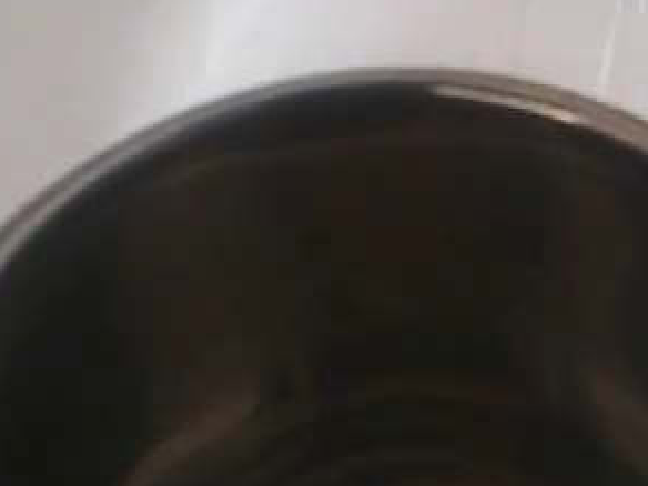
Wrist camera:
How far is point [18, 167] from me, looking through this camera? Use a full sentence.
Measured from the camera, point [18, 167] is 50.5 centimeters away.
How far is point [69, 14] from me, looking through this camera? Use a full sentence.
Measured from the camera, point [69, 14] is 49.3 centimeters away.
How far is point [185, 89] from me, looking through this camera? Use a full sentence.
Measured from the camera, point [185, 89] is 51.2 centimeters away.
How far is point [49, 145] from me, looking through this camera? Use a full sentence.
Measured from the camera, point [49, 145] is 50.6 centimeters away.
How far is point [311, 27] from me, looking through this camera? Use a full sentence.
Measured from the camera, point [311, 27] is 51.6 centimeters away.
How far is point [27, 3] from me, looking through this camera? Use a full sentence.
Measured from the camera, point [27, 3] is 48.9 centimeters away.
